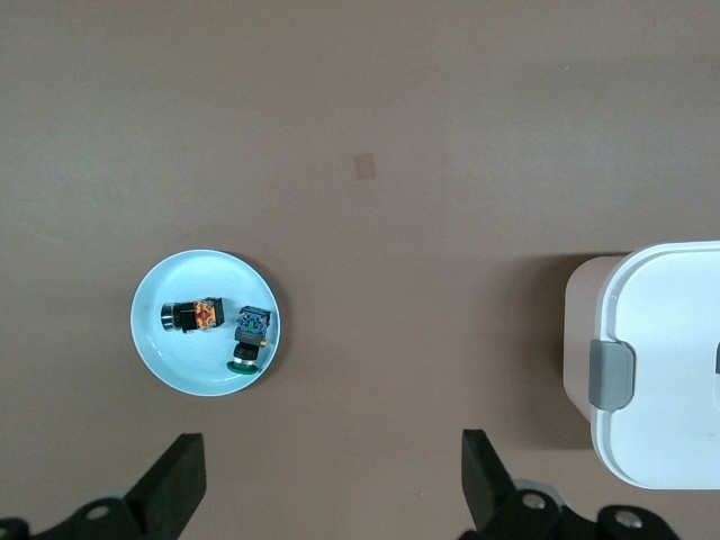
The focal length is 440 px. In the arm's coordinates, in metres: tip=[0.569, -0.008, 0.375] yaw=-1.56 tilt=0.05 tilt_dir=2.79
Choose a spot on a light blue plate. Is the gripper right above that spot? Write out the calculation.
Light blue plate: pixel (188, 362)
Where the gripper would land: (361, 283)
Offset right in the image: about -0.222 m
Offset up in the image: about -0.099 m
Image right, in the arm's axes = (cos(yaw), sin(yaw)) = (cos(-1.56), sin(-1.56)) = (0.011, -1.000)
Image up, in the arm's axes = (-sin(yaw), cos(yaw)) = (1.000, 0.011)
Move = offset right * image right + offset up * image up = -0.222 * (0.011, -1.000) + (-0.099) * (1.000, 0.011) = (-0.101, 0.221) m
Target = tip + move = (0.569, -0.008) + (-0.101, 0.221) = (0.468, 0.213) m
Distance to move = sqrt((-0.101)^2 + 0.221^2) = 0.243 m
Lined up (within 0.02 m)? 0.243 >= 0.02, so no
